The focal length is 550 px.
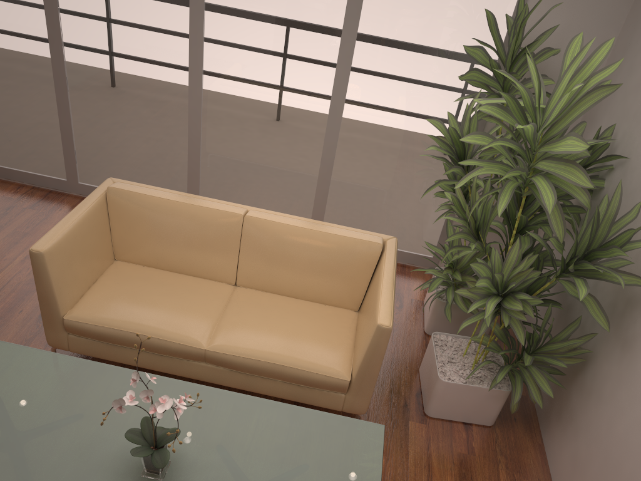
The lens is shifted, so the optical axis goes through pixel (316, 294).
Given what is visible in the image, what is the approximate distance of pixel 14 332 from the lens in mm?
3276

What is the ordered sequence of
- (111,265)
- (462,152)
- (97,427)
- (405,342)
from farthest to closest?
(405,342) → (111,265) → (462,152) → (97,427)

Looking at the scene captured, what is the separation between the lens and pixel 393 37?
11.7 feet

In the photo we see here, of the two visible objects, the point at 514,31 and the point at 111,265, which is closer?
the point at 514,31

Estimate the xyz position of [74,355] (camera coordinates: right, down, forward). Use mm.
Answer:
(-1402, 355, 3205)

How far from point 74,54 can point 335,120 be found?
1.92 meters

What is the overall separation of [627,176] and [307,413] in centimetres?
208

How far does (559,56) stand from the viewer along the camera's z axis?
137 inches

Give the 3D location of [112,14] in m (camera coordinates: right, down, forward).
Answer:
(-1.38, -1.89, 3.74)

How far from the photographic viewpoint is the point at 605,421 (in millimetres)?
2594

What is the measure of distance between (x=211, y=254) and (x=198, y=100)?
1.42m

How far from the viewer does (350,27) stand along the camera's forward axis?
11.7ft

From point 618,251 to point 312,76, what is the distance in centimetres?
241

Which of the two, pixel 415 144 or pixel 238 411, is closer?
pixel 238 411

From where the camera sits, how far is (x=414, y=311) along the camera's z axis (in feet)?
13.3

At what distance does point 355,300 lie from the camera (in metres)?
3.25

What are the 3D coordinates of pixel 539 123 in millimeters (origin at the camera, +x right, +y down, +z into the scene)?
(895, -687, 2219)

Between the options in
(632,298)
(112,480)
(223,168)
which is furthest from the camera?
(223,168)

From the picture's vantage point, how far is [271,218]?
10.3 feet

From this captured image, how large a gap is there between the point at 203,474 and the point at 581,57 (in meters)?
2.08

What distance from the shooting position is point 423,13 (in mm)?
3460

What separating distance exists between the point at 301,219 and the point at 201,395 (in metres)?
1.30

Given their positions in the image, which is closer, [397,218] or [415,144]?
[415,144]
